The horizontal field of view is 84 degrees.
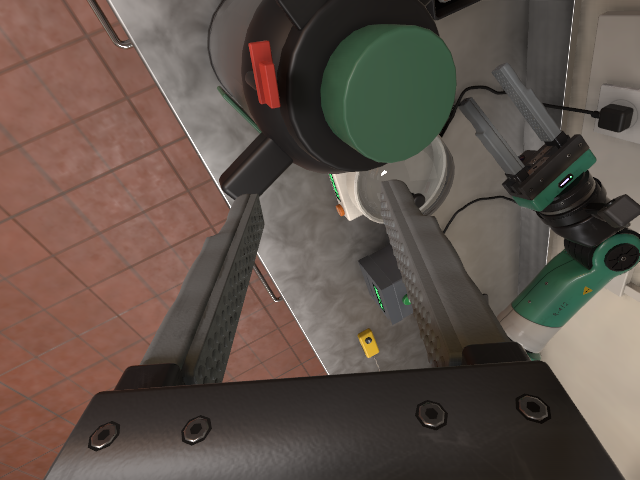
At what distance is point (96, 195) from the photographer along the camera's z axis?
137.9cm

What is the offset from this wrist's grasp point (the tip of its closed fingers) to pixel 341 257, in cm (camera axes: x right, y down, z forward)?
(4.7, 5.6, 61.5)

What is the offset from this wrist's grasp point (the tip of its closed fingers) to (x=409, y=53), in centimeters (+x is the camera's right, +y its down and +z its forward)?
(5.1, -9.0, 3.7)

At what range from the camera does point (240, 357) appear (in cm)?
211.0

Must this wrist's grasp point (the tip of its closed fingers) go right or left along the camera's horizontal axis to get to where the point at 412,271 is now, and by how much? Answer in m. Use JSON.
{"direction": "right", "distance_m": 0.028}

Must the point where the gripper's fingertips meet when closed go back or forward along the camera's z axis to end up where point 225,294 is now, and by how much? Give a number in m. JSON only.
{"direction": "back", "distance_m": 0.062}

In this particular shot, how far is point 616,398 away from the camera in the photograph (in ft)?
3.12

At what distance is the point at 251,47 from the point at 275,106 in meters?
0.04

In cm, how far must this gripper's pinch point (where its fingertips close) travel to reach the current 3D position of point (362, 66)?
8.9

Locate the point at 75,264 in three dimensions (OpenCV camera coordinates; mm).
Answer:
(-1026, 103, 1486)

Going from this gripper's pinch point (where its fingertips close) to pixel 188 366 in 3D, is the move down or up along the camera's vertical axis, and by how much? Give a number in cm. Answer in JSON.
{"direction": "down", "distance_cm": 4.6}

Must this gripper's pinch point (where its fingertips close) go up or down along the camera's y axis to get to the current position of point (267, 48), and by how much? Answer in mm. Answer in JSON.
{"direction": "up", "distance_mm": 95}

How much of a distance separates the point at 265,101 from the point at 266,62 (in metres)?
0.02

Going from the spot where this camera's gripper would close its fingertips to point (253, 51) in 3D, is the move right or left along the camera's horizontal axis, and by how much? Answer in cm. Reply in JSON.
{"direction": "left", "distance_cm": 3.9}

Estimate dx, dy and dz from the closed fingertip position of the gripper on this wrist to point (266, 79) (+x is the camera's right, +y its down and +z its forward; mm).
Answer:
(-31, -74, 35)

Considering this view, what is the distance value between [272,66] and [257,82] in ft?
0.07

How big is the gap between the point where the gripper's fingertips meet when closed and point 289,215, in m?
0.52

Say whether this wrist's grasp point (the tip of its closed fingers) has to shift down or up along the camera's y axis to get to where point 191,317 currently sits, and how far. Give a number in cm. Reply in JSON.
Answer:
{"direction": "down", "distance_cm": 3.8}

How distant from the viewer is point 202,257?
0.393 feet

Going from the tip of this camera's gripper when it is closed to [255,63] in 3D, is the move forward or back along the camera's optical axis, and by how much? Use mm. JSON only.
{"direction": "forward", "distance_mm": 43}
